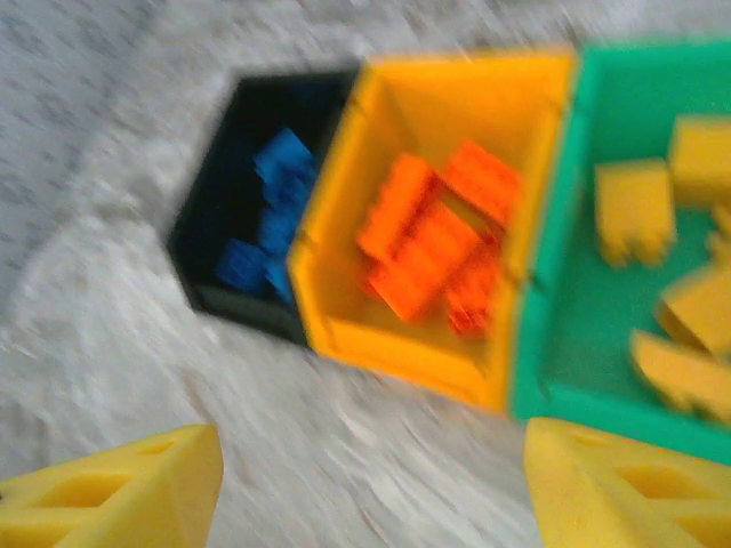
A person stands in front of the camera, facing it. Which of their hands, left or right, is nearer to the orange-yellow bin near (504,102)? -> left
Would cropping away the right half of the photo leave the part of the green container near (575,376) in it? -> no
